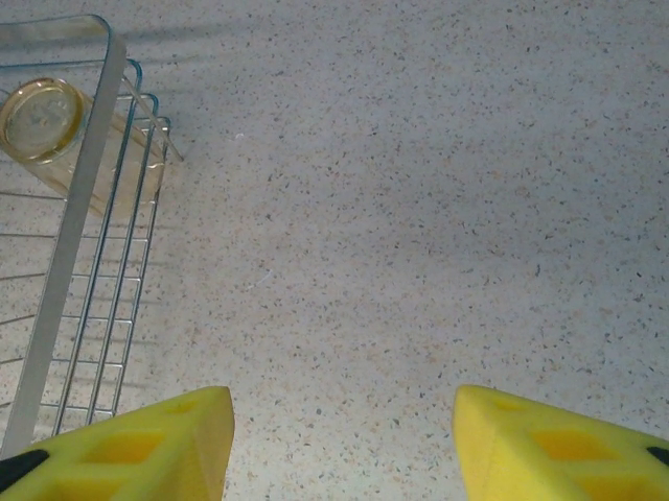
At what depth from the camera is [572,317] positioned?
9.89 inches

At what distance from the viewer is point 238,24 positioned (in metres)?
0.37

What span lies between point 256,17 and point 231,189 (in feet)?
0.55

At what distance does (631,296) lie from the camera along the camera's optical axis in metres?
0.25

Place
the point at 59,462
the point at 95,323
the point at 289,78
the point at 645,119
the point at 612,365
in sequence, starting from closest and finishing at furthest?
the point at 59,462 < the point at 612,365 < the point at 645,119 < the point at 95,323 < the point at 289,78

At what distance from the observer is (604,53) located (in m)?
0.29

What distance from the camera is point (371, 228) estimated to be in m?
0.29

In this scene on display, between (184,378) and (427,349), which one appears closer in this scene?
(427,349)

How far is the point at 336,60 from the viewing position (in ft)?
1.10

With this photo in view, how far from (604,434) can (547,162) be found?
0.831ft

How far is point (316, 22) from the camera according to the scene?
13.78 inches

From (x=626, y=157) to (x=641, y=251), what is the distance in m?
0.07

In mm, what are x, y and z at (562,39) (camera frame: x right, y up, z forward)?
(169, 161, 301)

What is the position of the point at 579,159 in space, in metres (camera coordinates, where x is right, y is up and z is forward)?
(0.166, 0.065, 0.276)

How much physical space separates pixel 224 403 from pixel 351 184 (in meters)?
0.23

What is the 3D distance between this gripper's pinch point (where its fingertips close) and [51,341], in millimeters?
179

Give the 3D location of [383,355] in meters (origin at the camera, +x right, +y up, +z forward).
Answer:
(0.031, -0.066, 0.267)

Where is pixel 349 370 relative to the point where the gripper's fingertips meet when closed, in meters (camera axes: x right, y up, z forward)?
(0.008, -0.041, 0.176)

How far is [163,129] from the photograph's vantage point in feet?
1.01

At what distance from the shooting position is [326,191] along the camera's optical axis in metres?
0.31

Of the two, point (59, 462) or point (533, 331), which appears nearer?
point (59, 462)

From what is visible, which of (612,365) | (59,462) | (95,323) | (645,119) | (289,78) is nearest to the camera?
(59,462)

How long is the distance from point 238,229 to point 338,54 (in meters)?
0.17

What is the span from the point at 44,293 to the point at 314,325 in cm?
15.5

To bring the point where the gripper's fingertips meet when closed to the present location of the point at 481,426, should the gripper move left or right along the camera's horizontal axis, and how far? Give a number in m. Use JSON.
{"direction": "right", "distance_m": 0.026}

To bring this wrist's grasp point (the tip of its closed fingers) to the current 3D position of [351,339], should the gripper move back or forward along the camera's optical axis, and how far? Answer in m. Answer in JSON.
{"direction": "forward", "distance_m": 0.181}

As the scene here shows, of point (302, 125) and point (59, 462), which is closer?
point (59, 462)
